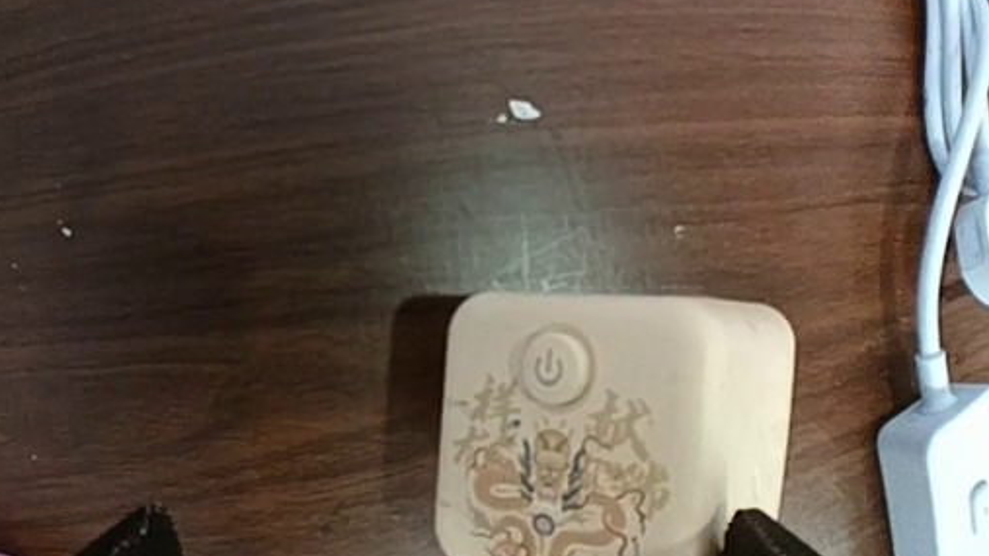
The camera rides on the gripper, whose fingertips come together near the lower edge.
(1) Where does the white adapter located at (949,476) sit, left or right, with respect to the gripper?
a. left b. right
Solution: b
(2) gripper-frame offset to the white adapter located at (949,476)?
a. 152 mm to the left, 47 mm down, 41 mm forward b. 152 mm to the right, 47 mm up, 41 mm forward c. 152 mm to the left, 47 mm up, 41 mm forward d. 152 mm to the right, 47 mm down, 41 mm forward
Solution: d
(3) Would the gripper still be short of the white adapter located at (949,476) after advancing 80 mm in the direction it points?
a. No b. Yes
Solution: a
